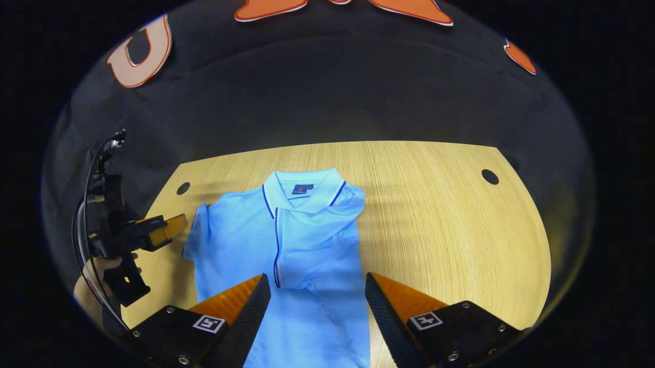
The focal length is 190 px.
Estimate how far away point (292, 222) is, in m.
0.315
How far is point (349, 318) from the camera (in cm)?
20.0
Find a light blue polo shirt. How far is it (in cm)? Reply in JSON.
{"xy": [277, 230], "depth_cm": 30.5}
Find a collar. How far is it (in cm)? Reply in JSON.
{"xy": [323, 196], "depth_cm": 34.7}
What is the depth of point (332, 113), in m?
0.375
